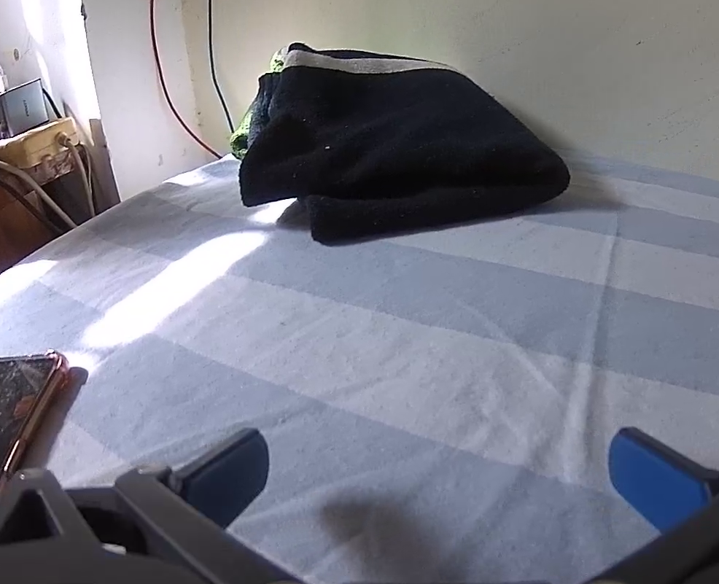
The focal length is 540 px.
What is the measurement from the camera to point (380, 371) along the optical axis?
0.714ft

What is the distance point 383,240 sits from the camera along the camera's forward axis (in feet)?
1.05

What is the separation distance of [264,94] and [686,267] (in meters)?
0.34

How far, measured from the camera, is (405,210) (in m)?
0.32

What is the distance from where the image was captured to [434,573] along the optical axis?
0.14 m

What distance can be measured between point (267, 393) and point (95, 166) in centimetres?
51.3

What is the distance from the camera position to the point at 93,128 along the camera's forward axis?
565mm

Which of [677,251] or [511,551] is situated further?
[677,251]

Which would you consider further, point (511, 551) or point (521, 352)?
point (521, 352)

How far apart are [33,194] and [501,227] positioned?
500mm

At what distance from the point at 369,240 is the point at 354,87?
155 mm

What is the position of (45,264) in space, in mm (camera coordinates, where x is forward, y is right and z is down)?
(356, -236, -21)

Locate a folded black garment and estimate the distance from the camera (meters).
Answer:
(392,149), 0.339 meters

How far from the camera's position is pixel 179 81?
63.0cm

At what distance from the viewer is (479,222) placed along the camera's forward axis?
32.8cm

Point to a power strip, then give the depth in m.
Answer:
(39,146), 0.499 m

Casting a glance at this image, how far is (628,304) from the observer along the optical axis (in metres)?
0.24

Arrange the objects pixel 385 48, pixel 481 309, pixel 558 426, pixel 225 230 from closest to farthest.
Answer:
pixel 558 426, pixel 481 309, pixel 225 230, pixel 385 48

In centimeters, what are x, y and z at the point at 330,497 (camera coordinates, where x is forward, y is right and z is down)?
(16.7, -1.1, 6.6)
